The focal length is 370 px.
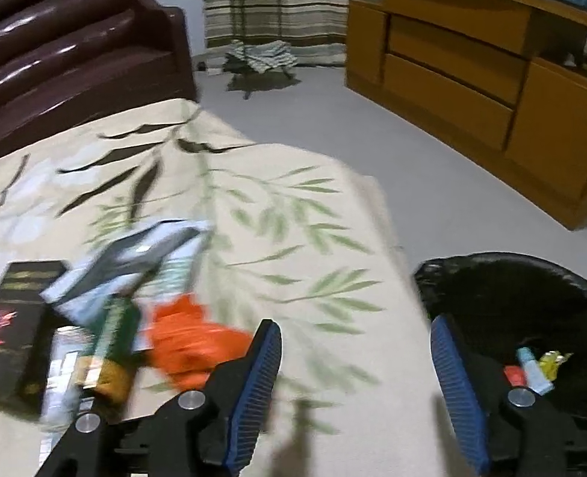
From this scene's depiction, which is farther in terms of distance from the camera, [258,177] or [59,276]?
[258,177]

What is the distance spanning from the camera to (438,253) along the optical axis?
977 mm

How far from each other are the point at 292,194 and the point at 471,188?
1127 millimetres

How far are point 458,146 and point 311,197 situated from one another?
1.30 metres

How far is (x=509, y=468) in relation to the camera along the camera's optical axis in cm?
5.4

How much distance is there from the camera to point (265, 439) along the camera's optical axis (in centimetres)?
13.5

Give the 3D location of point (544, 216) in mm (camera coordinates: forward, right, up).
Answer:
(1047, 847, 76)

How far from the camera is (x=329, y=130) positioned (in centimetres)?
152.0

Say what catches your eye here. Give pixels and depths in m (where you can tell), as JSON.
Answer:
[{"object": "black box", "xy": [16, 332]}, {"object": "green bottle", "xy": [112, 344], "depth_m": 0.153}, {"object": "dark brown sofa", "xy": [19, 67]}, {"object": "floral cloth", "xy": [242, 223], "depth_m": 0.229}, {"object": "orange wrapper", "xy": [191, 344], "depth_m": 0.128}, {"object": "silver packet", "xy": [133, 253], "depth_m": 0.194}]

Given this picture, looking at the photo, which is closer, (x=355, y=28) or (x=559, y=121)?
(x=559, y=121)

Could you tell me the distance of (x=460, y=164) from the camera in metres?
1.28

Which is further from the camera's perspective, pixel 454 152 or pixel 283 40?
pixel 283 40

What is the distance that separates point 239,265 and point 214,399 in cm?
12.3

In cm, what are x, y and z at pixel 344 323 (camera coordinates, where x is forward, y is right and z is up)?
(17.0, 2.3, -4.0)

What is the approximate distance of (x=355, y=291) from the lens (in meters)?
0.18

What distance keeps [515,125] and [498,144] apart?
11.3 cm

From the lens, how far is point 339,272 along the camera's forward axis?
0.627 feet

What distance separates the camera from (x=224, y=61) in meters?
2.05
